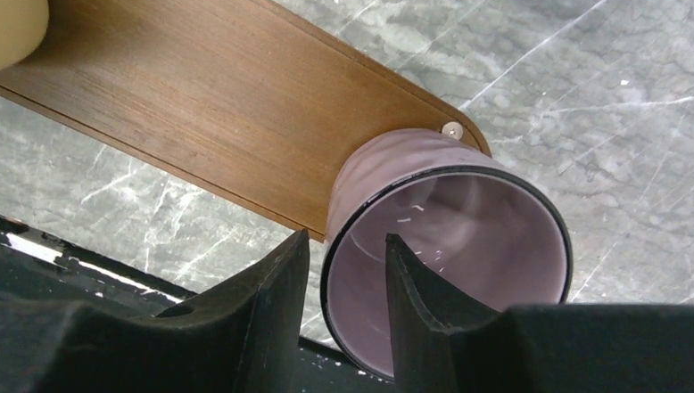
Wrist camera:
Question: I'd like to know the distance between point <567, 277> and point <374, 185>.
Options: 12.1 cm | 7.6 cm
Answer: 7.6 cm

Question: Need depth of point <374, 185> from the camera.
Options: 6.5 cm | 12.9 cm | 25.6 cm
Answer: 12.9 cm

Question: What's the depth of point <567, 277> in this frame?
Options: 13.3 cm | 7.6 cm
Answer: 13.3 cm

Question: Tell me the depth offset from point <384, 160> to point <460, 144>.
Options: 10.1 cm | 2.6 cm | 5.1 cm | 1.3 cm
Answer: 2.6 cm

